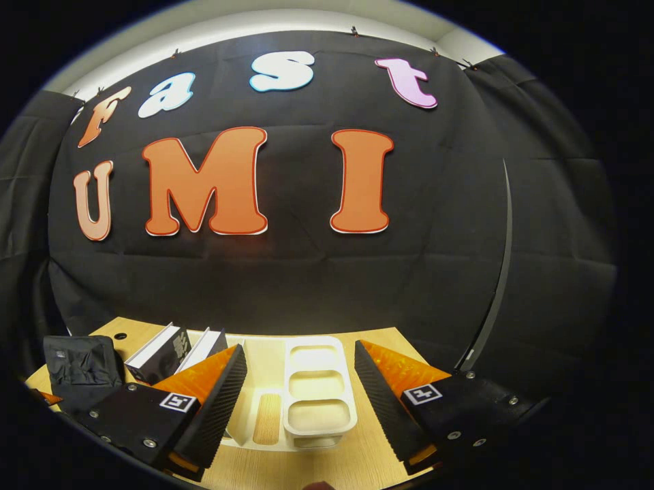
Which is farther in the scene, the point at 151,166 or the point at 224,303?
the point at 224,303

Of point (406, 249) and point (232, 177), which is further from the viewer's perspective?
point (406, 249)

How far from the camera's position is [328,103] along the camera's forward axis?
45.5cm

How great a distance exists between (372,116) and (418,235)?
15.33 inches

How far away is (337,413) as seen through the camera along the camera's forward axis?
216mm

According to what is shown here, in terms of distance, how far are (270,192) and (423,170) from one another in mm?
420

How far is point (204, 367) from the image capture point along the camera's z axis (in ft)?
0.31

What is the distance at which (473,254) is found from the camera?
0.62 meters

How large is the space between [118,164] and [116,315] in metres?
0.67

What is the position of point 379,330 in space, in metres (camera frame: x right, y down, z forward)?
(0.191, 0.330, 0.692)

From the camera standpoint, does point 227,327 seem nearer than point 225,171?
No

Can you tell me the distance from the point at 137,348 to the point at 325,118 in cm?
93.8

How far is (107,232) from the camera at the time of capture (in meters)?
0.42

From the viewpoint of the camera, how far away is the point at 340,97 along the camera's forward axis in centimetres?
45.5

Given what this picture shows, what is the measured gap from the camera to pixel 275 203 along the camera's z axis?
50.5 centimetres

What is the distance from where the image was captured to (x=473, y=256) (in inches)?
24.52

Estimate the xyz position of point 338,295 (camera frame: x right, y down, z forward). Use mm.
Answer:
(35, 165, 616)
